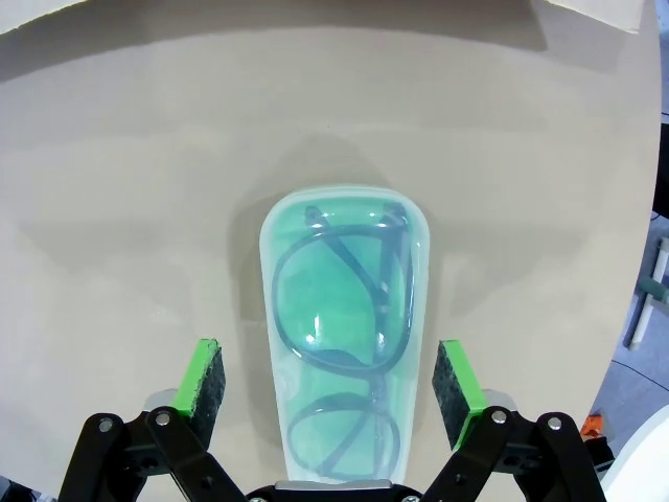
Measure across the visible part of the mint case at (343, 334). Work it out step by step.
True size: about 6.0 cm
Endpoints: (269, 334), (422, 334)
Apparent size = 422 - 269 = 153 px
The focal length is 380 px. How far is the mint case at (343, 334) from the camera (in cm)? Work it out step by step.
Depth = focal length * true size / apparent size = 380 * 6.0 / 153 = 14.9 cm
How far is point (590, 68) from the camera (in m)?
0.130
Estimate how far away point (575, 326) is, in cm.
17.5
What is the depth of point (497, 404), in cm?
9.9
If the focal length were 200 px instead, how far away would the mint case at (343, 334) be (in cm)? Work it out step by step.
Depth = focal length * true size / apparent size = 200 * 6.0 / 153 = 7.8 cm
